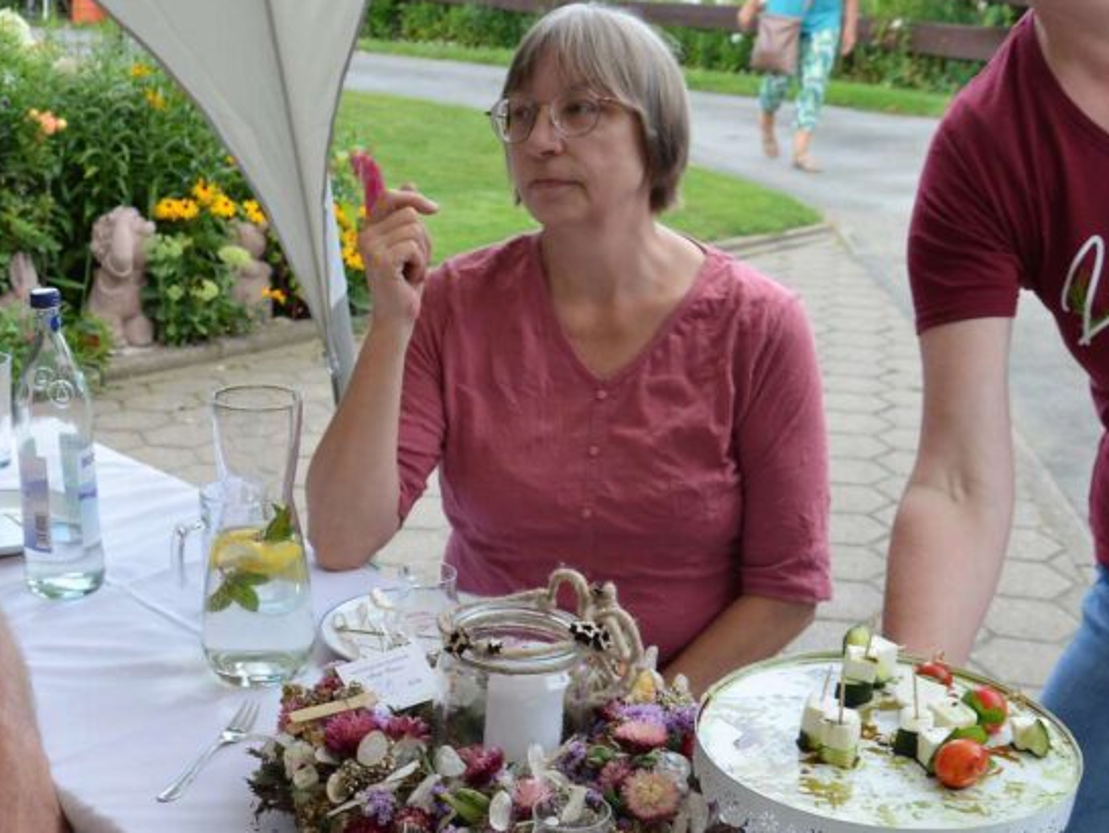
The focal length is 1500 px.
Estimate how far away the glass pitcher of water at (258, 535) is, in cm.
187.1
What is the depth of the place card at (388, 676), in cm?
163.3
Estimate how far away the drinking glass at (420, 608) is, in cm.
195.3
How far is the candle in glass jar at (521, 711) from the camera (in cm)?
149.0
